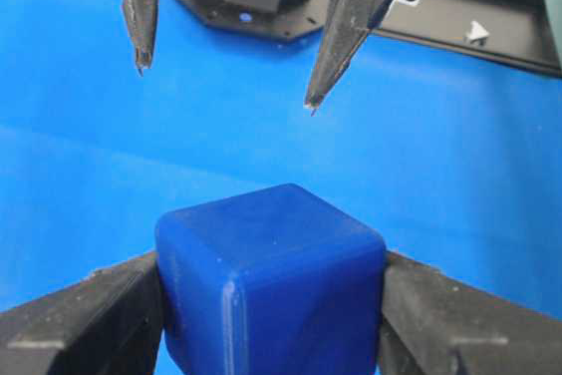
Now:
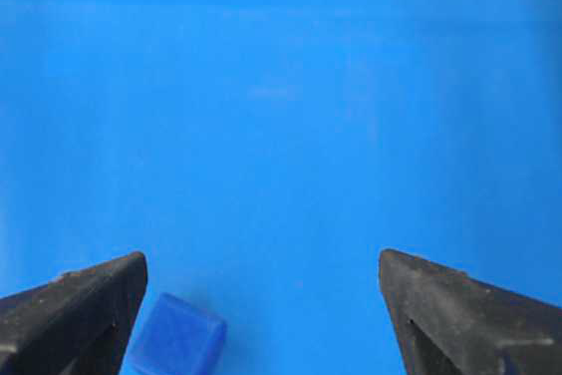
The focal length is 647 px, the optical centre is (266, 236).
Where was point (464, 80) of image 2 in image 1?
hidden
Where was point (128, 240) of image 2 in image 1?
hidden
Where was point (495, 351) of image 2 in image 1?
on the gripper
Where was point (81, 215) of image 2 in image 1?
hidden
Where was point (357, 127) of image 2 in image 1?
hidden
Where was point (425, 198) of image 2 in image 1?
hidden
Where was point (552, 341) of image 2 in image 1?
on the gripper
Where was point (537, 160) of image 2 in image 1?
hidden
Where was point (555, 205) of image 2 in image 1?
hidden
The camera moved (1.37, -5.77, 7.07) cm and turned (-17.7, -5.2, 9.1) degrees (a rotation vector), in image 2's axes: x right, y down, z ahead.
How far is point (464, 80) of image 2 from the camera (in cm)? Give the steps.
Match in image 1: hidden, so can't triangulate
Depth by eye ≈ 42.4 cm
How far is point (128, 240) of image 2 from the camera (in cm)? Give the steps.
Match in image 1: hidden, so can't triangulate
Depth by eye ≈ 37.3 cm
